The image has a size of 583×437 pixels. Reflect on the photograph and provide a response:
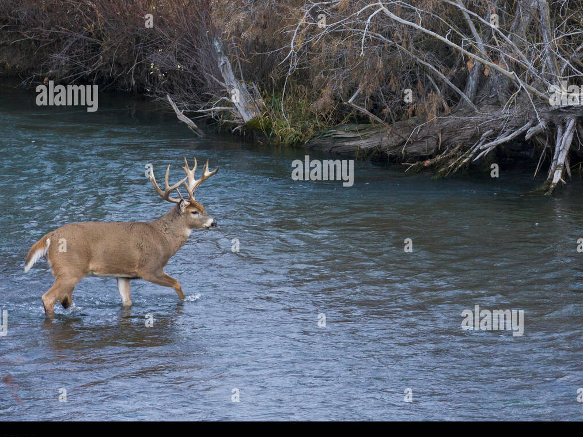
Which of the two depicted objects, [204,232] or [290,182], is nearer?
[204,232]

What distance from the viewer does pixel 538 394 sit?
7196mm

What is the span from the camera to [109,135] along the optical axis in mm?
18952

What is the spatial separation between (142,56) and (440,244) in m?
13.1

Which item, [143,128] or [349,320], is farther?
[143,128]

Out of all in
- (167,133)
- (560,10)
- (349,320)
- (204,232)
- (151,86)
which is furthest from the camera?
(151,86)

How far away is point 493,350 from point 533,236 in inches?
168

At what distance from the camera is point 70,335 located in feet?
28.0

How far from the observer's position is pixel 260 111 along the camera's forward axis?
61.4 feet

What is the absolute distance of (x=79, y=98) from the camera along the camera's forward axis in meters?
23.8

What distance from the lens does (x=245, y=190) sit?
48.7ft

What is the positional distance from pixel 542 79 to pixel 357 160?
15.5 feet

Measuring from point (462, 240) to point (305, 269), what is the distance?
245 centimetres

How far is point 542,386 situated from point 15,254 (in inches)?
263

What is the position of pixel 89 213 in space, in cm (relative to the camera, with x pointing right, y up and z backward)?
(-291, 7, -1306)

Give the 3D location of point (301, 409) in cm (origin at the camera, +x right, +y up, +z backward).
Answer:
(7, -147, -697)

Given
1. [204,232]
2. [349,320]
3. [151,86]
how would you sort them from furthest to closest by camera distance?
[151,86] → [204,232] → [349,320]

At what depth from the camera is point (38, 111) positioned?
2142 cm

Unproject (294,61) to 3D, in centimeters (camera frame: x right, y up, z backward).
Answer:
(6, 308, -1757)

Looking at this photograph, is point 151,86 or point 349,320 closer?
point 349,320

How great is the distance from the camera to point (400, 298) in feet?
32.0

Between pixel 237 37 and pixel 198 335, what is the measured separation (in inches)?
429

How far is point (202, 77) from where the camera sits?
806 inches
